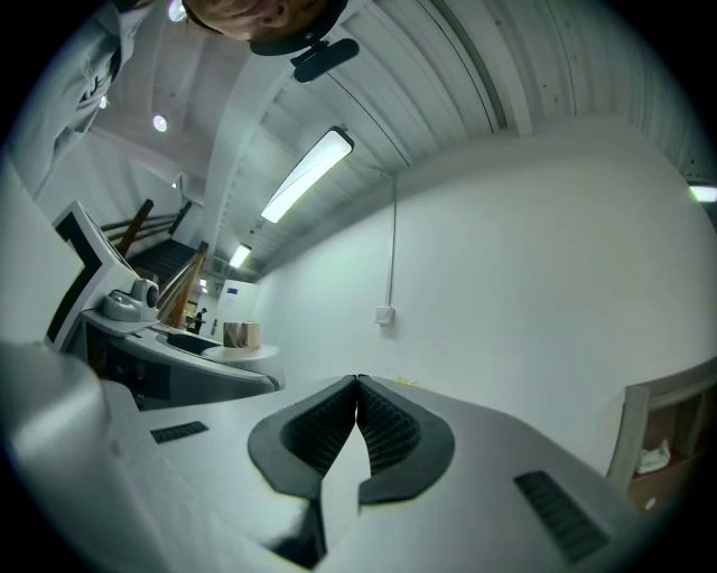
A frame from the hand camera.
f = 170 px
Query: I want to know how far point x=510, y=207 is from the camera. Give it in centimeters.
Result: 60.7 cm
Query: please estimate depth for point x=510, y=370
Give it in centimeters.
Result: 43.3 cm
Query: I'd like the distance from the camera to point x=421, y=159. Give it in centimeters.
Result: 116.4 cm
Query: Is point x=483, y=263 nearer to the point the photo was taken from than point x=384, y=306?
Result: yes
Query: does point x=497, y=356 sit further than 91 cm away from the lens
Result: no
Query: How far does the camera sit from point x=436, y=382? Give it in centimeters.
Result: 58.9 cm
